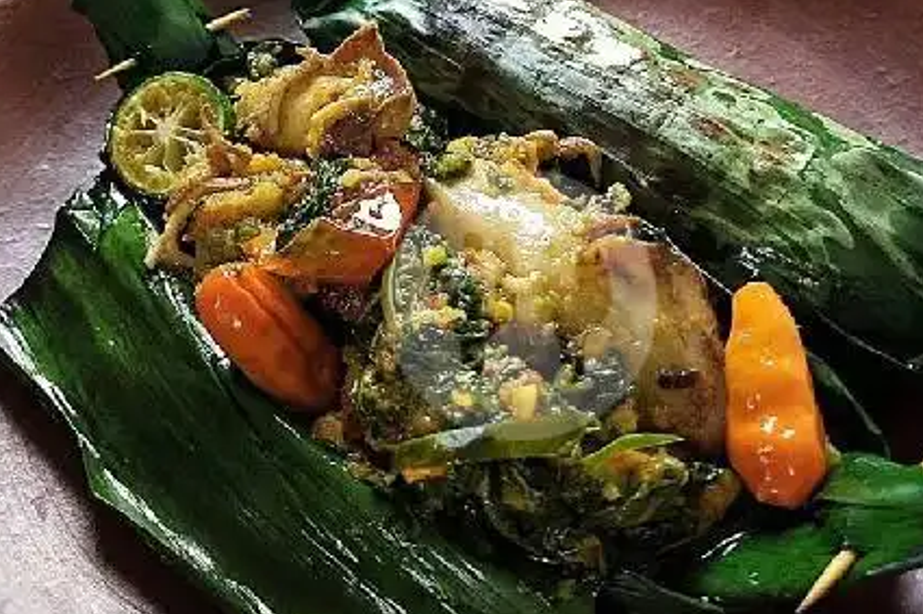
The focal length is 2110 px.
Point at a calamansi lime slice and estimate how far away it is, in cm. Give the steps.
Position in the image: (166, 129)
Endpoints: (120, 174), (213, 85)
Size in the image = sqrt((213 - 120)**2 + (174 - 85)**2) = 129 px
True size ~ 2.8 cm
Depth = focal length * true size / size in the image = 2110 * 2.8 / 129 = 45.8 cm
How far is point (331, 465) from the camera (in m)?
0.406
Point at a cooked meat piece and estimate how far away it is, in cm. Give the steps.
Position in the image: (593, 285)
Endpoints: (465, 174), (724, 400)
Size in the image = sqrt((724 - 465)**2 + (400 - 174)**2) = 344 px
True size ~ 6.4 cm
Depth = focal length * true size / size in the image = 2110 * 6.4 / 344 = 39.3 cm
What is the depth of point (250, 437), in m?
0.415
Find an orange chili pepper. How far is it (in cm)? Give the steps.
Position in the image: (772, 402)
Endpoints: (754, 283), (787, 506)
Size in the image = sqrt((787 - 754)**2 + (506 - 283)**2) = 225 px
True size ~ 4.2 cm
Depth = focal length * true size / size in the image = 2110 * 4.2 / 225 = 39.4 cm
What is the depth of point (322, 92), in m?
0.437
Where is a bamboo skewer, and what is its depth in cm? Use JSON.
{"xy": [848, 552], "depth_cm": 37.6}
